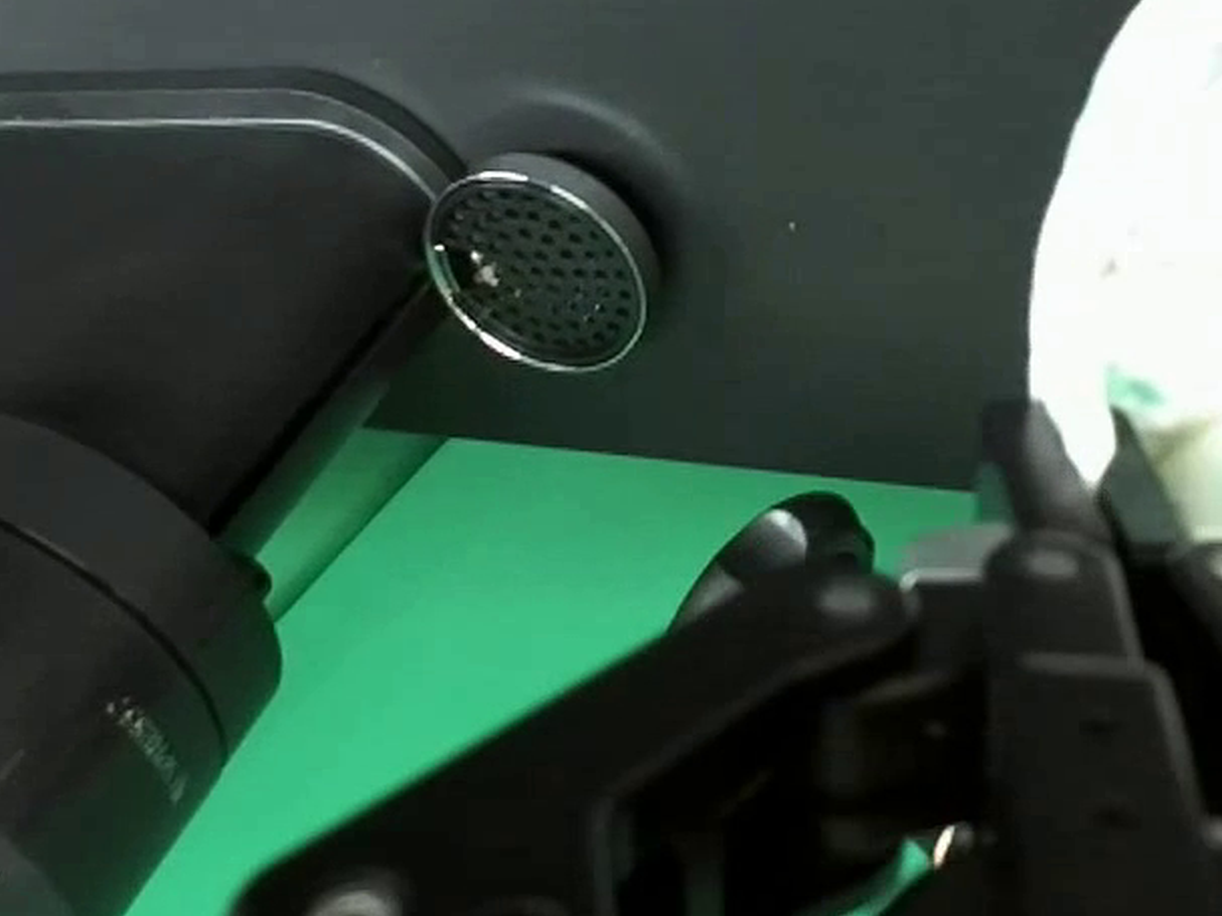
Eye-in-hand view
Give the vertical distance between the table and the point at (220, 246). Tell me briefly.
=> Relative to the table, the height of the point at (220, 246) is 7.6 cm.
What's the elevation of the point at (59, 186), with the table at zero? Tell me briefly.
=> Measured up from the table, the point at (59, 186) is at 5.2 cm.
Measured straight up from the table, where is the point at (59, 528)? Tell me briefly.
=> Relative to the table, the height of the point at (59, 528) is 22.5 cm.
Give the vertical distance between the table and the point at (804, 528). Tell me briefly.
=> The point at (804, 528) is 18.3 cm above the table.
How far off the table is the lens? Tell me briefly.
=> The lens's height over the table is 42.4 cm.
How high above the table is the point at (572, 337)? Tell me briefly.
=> Measured up from the table, the point at (572, 337) is at 3.4 cm.
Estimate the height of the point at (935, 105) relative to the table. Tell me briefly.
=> Measured up from the table, the point at (935, 105) is at 0.0 cm.
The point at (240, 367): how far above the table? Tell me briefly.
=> Relative to the table, the height of the point at (240, 367) is 12.4 cm.
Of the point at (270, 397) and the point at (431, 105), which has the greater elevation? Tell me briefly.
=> Of the point at (270, 397) and the point at (431, 105), the point at (270, 397) is higher.
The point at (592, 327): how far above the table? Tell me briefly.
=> Relative to the table, the height of the point at (592, 327) is 3.4 cm.
